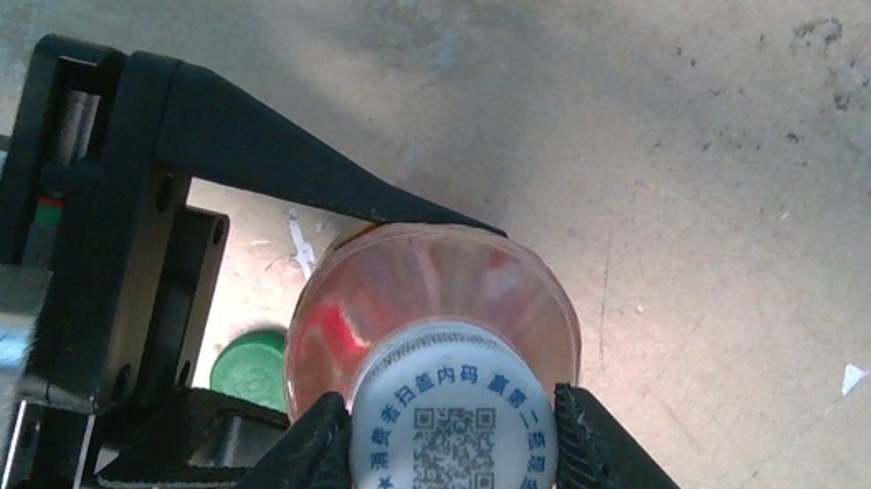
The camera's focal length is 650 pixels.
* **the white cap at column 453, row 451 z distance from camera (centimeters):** 9
